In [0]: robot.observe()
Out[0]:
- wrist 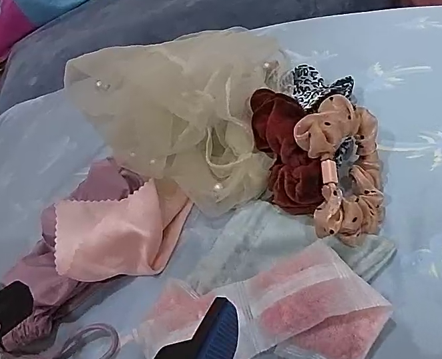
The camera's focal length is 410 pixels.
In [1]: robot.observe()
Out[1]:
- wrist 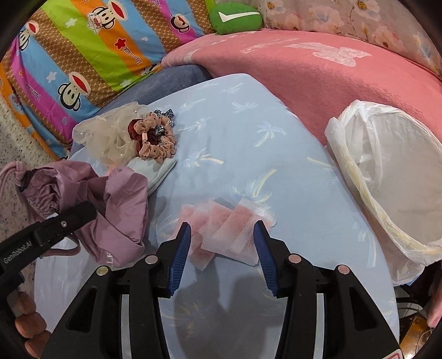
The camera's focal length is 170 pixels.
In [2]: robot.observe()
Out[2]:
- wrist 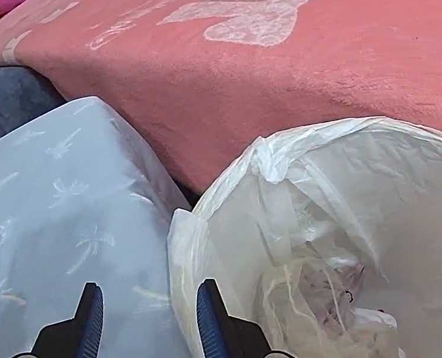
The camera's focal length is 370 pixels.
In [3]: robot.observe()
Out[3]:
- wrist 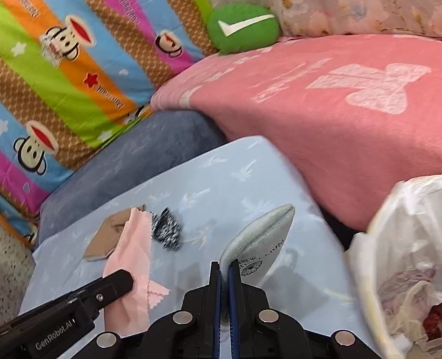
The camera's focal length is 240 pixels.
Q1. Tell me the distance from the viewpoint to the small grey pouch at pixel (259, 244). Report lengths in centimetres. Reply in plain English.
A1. I'd say 12.6 cm.

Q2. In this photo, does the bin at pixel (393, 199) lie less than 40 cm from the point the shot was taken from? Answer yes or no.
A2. yes

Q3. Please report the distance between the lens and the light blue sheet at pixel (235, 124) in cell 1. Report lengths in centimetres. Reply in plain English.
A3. Around 23.5 cm.

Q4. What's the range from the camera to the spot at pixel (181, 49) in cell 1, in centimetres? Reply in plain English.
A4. Roughly 73.7 cm.

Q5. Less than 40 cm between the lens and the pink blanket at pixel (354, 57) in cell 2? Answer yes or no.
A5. yes

